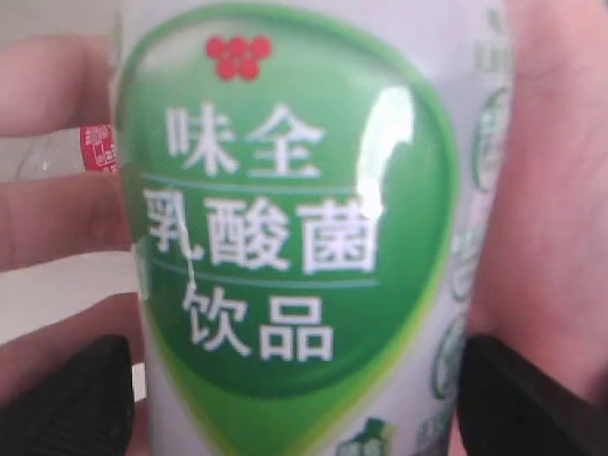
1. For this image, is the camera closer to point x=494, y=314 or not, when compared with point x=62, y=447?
No
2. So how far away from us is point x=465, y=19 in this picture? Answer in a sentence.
The photo places point x=465, y=19 at a depth of 7.4 cm.
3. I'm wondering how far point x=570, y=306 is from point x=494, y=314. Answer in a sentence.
As the crow flies, point x=494, y=314 to point x=570, y=306 is 1.4 cm.
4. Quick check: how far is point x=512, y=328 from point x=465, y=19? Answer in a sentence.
The actual distance between point x=512, y=328 and point x=465, y=19 is close to 6.0 cm.
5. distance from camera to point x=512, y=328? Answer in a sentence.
The photo places point x=512, y=328 at a depth of 10.7 cm.
